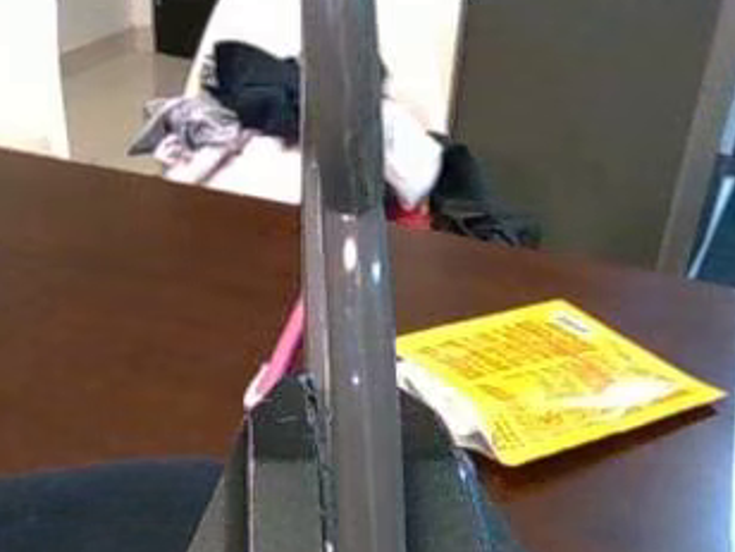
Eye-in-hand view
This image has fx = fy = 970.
does the point at (733, 488) sit closer to the lens than the point at (301, 393) does No.
How far off is the point at (459, 486) from whoever took this picture, in centimeters? Just the number. 8.4
From the camera, how far is the point at (550, 316), in centimeters? Just the number. 53.4
